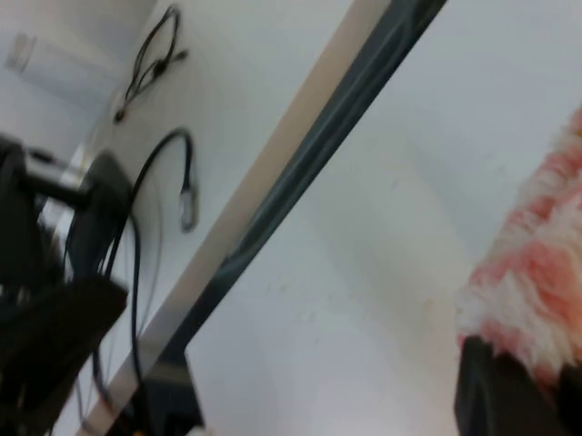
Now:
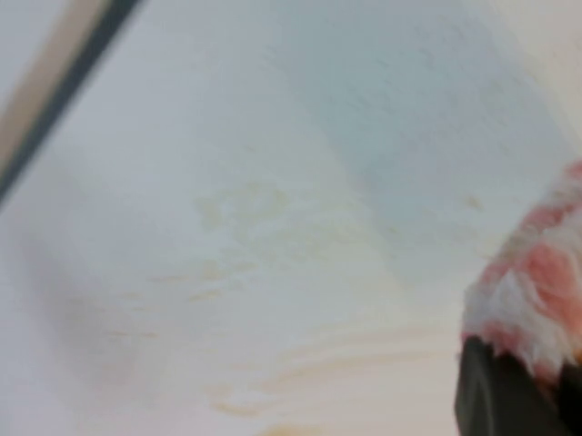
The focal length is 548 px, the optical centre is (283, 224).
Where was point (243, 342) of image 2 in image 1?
out of view
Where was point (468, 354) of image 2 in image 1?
on the gripper
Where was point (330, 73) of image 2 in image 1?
out of view
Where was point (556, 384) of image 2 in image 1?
on the gripper
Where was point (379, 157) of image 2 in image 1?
out of view
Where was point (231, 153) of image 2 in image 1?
out of view
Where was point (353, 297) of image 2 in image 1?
out of view
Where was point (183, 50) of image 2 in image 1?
out of view
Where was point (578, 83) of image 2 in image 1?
out of view
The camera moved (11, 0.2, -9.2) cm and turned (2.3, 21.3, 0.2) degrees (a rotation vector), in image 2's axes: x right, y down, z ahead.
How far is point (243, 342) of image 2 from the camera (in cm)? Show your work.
Same point in image 1: out of view, so can't triangulate
Depth by eye ≈ 34.0 cm
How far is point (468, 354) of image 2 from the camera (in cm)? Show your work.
Same point in image 1: it moves with the camera, so can't triangulate
Depth by eye ≈ 11.0 cm
